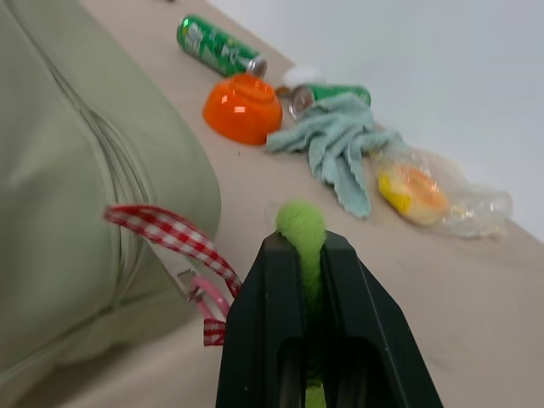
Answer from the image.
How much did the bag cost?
Can't tell from the photo.
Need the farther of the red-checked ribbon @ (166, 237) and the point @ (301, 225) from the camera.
The red-checked ribbon
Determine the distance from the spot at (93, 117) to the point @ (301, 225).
About 11.2cm
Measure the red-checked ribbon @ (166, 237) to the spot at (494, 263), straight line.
About 46.7cm
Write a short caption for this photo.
A gripper holds a fuzzy object beside a bag, with cans, a bowl, a cloth and a plastic package on the surface beyond.
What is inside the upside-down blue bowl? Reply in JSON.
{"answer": null, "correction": "The upside-down bowl is orange, not blue, and its inside can't be seen."}
